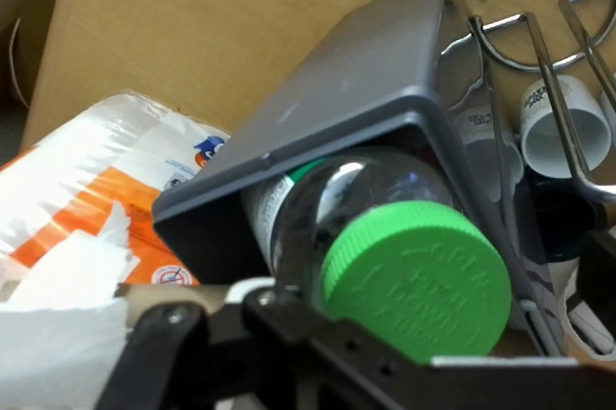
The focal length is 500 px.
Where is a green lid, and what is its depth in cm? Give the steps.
Location: (414, 271)
Edge pixels: (339, 235), (505, 322)
Size in pixels = √((505 - 339)² + (322 - 235)²) = 187 px
Actual size ≈ 6.0 cm
Distance from the camera = focal length · actual size / size in pixels = 500 · 6.0 / 187 = 16.0 cm
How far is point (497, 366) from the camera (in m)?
0.10
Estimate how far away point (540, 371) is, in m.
0.09
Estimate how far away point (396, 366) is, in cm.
8.6
